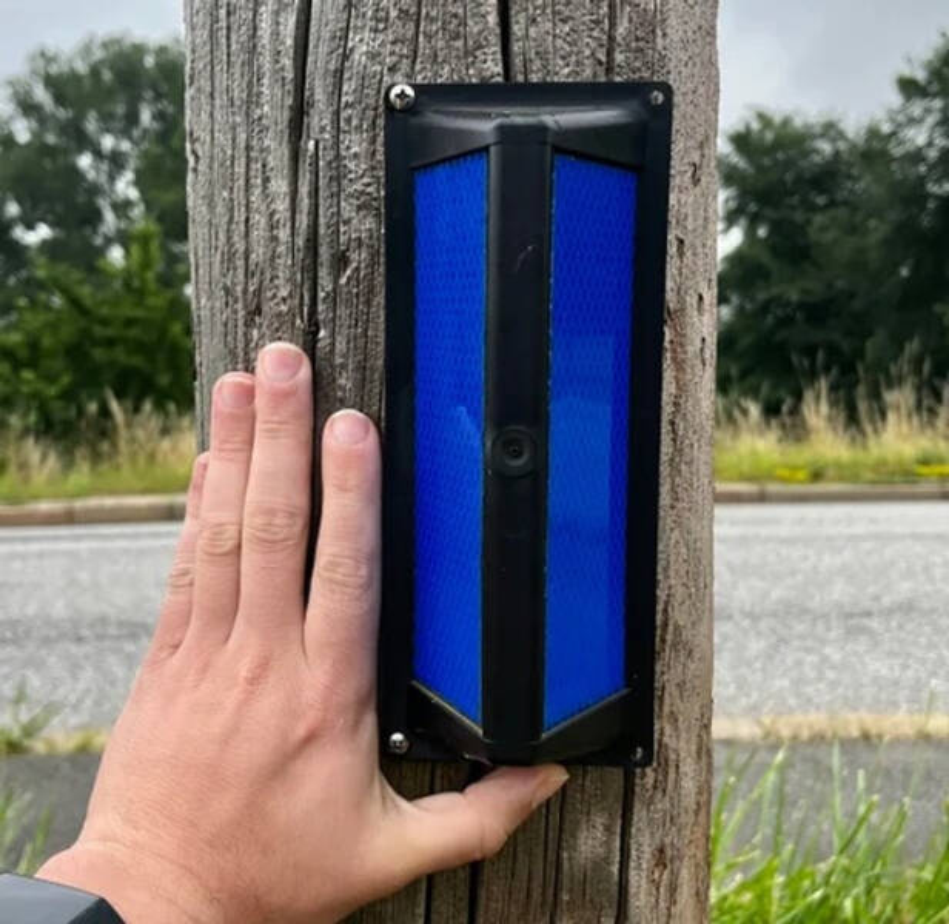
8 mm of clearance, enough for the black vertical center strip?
Nope
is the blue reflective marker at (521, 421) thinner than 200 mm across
Yep
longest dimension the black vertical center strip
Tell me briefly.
205 mm.
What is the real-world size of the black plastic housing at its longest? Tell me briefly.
It's about 231 mm long.
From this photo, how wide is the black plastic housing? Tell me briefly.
I'd say 92 mm.
